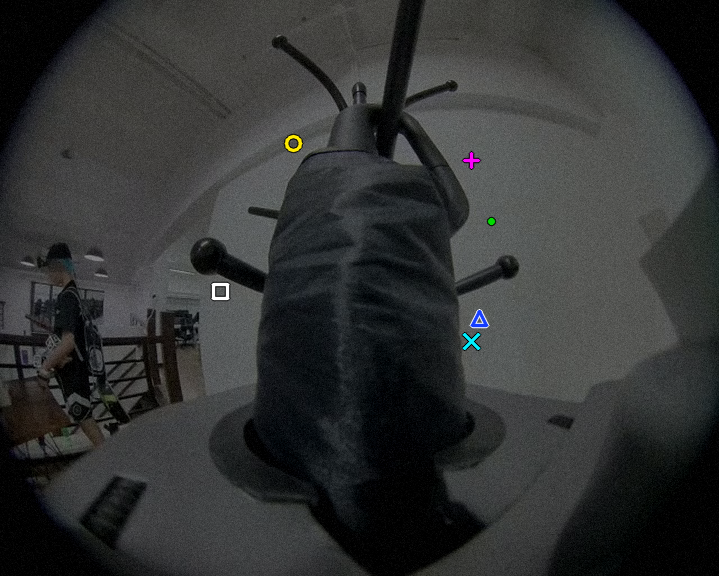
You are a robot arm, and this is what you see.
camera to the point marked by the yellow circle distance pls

The scene depth at the point marked by the yellow circle is 71.0 centimetres.

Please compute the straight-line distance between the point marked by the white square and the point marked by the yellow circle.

Taking depth into account, the point marked by the white square and the point marked by the yellow circle are 89.0 centimetres apart.

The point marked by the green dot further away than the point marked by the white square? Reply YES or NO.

NO

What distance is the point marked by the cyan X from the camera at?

The estimated depth of the point marked by the cyan X from the camera is 40.3 centimetres.

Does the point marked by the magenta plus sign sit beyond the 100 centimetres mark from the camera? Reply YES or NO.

NO

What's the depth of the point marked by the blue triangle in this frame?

The photo places the point marked by the blue triangle at a depth of 40.3 centimetres.

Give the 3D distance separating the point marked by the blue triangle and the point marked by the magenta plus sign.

Between the point marked by the blue triangle and the point marked by the magenta plus sign, the distance is 53.1 centimetres.

